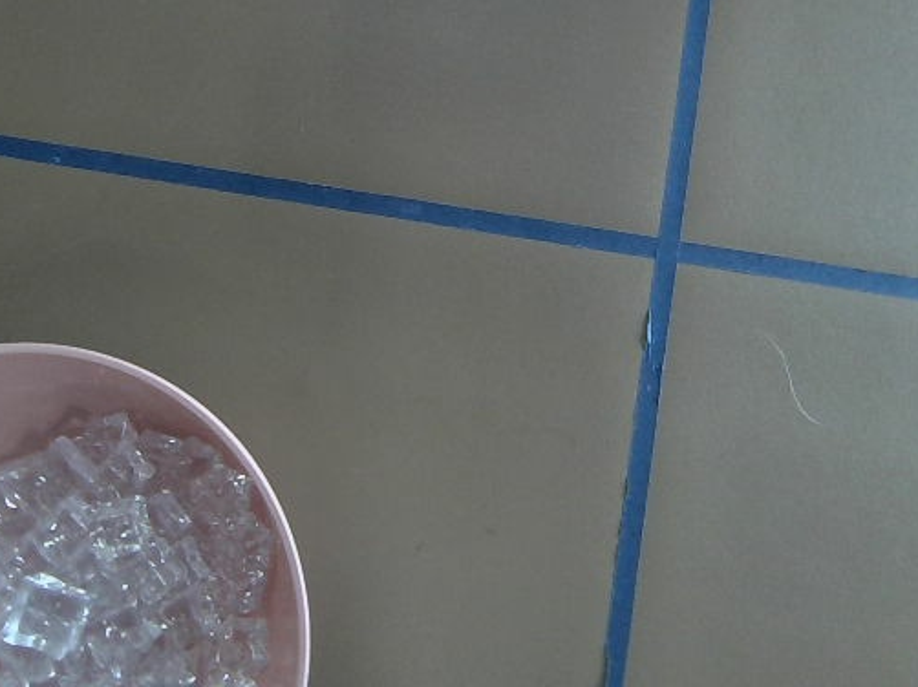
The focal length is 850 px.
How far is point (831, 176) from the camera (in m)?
0.395
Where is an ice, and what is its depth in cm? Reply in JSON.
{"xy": [48, 613], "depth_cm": 32.5}
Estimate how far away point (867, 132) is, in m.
0.397
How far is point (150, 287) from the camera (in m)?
0.393
